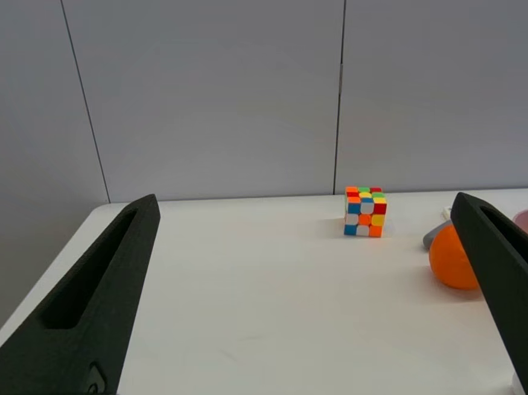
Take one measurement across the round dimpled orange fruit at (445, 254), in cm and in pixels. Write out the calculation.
Actual size ≈ 6.8 cm
Edges: (437, 234), (460, 289)
Size in pixels = √((460 - 437)² + (289 - 234)²) = 60 px
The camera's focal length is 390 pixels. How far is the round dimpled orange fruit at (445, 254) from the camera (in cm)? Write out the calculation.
Depth = focal length × actual size / size in pixels = 390 × 6.8 / 60 = 44.2 cm
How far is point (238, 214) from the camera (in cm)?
64.9
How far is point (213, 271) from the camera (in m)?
0.51
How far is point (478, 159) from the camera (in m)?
0.69
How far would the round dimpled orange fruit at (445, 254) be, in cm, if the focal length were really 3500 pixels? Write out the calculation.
Depth = focal length × actual size / size in pixels = 3500 × 6.8 / 60 = 396.7 cm
